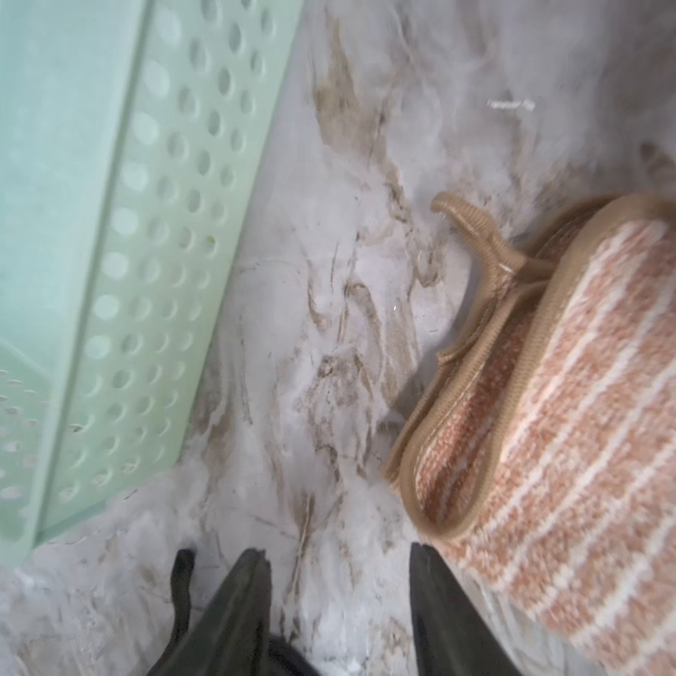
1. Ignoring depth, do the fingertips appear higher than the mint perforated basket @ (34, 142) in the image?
No.
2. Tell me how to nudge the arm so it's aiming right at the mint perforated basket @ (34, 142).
Move 18 cm left and 9 cm up to align with the mint perforated basket.
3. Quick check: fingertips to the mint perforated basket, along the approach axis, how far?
Looks like 19 cm.
